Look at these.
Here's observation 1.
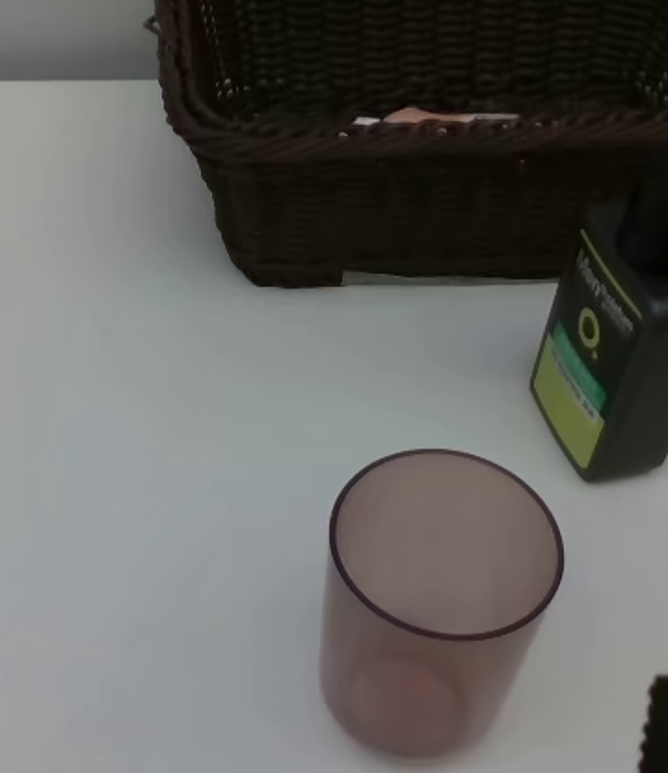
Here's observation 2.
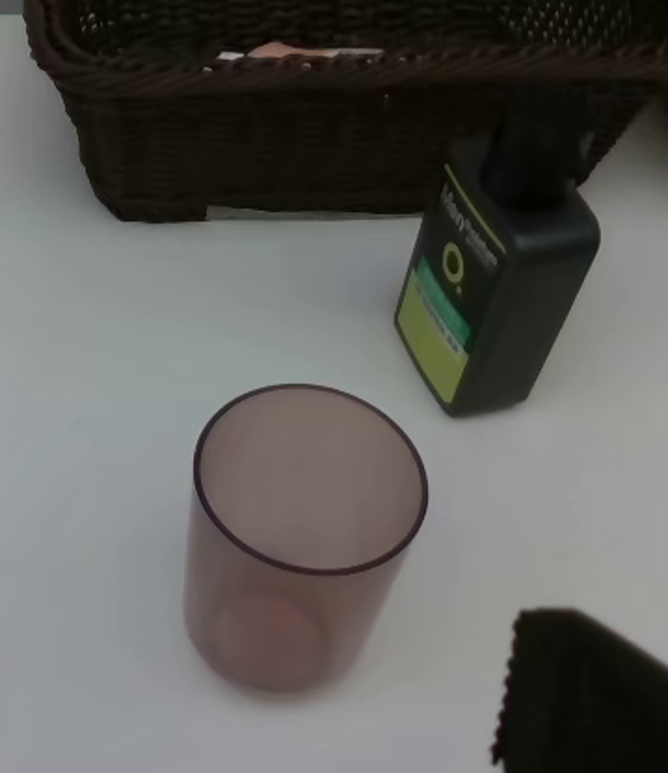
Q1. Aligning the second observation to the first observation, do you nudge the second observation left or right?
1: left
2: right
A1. 2

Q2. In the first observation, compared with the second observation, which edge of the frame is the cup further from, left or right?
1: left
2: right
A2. 1

